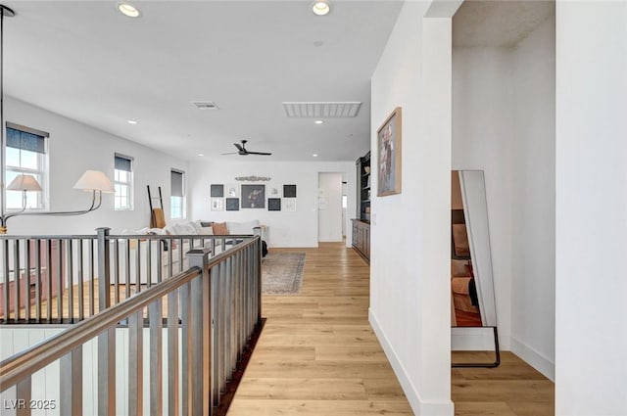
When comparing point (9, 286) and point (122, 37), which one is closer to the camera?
point (122, 37)

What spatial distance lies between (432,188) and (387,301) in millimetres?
1213

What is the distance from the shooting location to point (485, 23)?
2105 millimetres

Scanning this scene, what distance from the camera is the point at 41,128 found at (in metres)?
4.15

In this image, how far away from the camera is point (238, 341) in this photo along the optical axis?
7.68 feet

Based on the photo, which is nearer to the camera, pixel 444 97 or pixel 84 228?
pixel 444 97

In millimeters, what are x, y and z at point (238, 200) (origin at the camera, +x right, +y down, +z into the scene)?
(-2299, -240, 8953)

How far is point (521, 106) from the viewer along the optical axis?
2.35 meters

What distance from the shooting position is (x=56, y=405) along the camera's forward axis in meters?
2.80

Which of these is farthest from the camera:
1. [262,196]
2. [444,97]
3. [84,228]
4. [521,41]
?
[262,196]

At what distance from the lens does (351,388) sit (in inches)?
78.7

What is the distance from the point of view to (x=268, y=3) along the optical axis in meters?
1.96

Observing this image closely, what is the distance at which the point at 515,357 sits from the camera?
7.70 ft

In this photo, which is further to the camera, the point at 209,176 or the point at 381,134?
the point at 209,176

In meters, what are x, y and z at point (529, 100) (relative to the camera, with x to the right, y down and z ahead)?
(1.68, -0.84, 2.27)

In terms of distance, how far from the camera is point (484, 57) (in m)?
2.44

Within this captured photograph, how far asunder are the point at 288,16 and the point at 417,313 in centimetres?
217

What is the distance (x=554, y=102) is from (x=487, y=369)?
6.59 feet

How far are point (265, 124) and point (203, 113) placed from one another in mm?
1014

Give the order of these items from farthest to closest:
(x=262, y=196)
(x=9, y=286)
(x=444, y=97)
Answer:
(x=262, y=196) → (x=9, y=286) → (x=444, y=97)

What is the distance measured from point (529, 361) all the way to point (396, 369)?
1.07 metres

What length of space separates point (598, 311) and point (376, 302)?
7.27 ft

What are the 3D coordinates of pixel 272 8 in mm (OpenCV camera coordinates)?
(-279, -1371, 2002)
